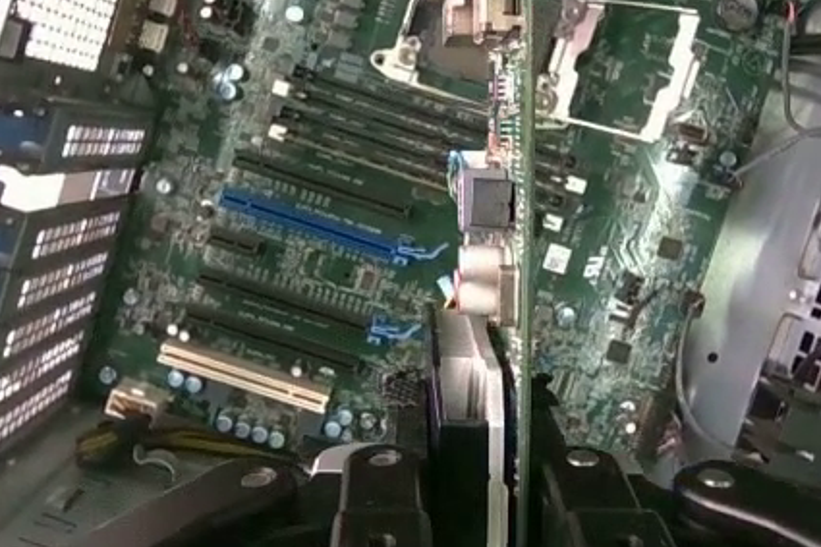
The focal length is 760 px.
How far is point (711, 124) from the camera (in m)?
0.38
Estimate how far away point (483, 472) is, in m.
0.12
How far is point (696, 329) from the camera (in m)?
0.40
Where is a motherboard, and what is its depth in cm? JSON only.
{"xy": [313, 186], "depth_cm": 37.1}
